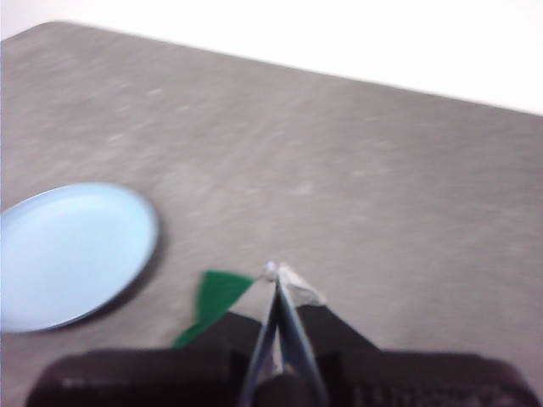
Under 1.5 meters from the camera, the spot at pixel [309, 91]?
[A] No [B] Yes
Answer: B
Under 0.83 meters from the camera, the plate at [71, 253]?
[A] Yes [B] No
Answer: A
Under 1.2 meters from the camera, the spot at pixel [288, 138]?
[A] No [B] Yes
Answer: B
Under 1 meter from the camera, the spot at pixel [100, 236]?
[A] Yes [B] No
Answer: A
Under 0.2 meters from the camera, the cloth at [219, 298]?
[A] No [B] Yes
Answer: A
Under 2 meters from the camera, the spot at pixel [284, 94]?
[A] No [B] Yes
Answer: B
